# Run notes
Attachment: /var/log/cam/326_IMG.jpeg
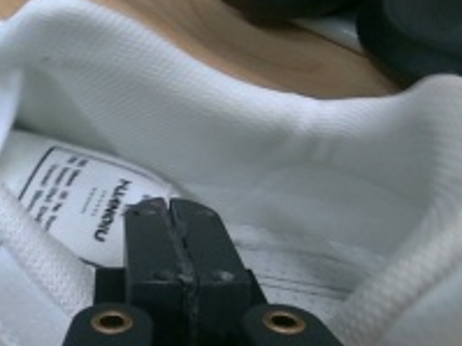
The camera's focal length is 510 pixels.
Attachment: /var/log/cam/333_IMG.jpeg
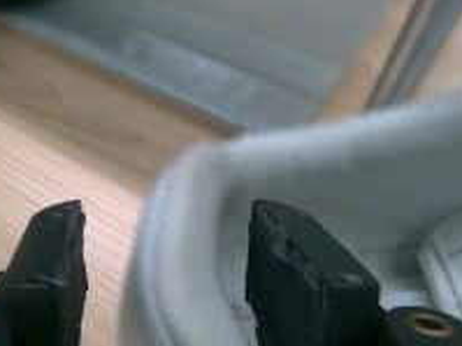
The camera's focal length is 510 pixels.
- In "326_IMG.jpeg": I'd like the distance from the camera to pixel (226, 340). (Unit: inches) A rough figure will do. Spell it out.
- Three inches
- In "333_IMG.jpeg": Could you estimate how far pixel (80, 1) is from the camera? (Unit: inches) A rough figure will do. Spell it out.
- Ten inches
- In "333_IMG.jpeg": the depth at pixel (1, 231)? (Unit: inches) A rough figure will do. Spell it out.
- Seven inches
